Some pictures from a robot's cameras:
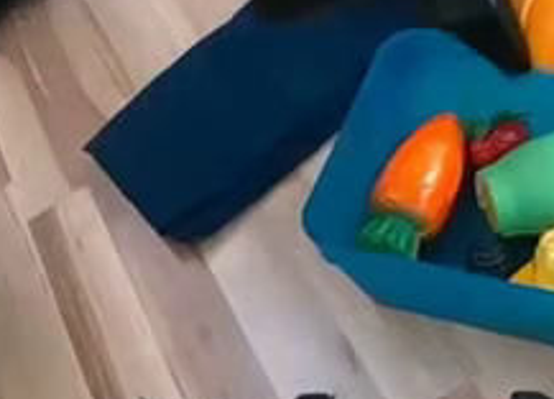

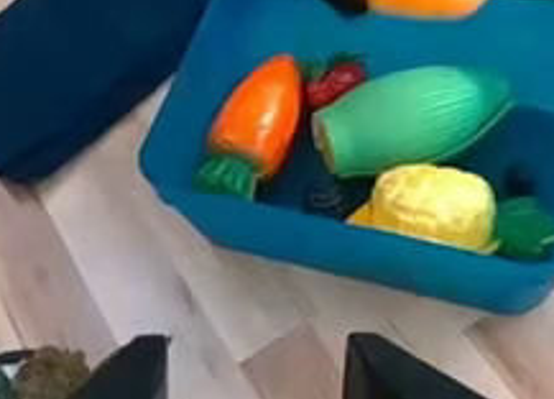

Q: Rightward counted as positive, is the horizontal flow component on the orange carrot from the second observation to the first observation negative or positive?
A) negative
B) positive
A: B
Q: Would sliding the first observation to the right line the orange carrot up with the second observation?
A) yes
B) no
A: B
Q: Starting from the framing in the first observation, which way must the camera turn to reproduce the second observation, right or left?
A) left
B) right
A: B
